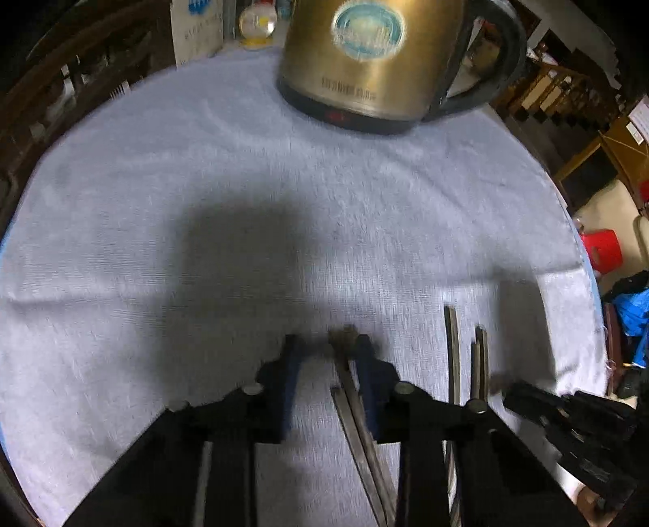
Question: Work out which of pixel (x=211, y=356) and the grey cloth near (x=162, y=203) is closer to the camera.
Answer: Pixel (x=211, y=356).

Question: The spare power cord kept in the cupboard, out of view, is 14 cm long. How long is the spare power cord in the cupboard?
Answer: 14 cm

Question: What depth does the camera see pixel (x=381, y=439) at? Write numbers in words.
Answer: Seven centimetres.

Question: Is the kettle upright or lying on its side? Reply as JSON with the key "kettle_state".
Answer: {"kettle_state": "upright"}

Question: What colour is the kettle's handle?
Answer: The kettle's handle is black.

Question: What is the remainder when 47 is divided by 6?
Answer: 5

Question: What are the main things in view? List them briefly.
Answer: Kettle, cloth-covered round table, metal sticks, black gripper jaws

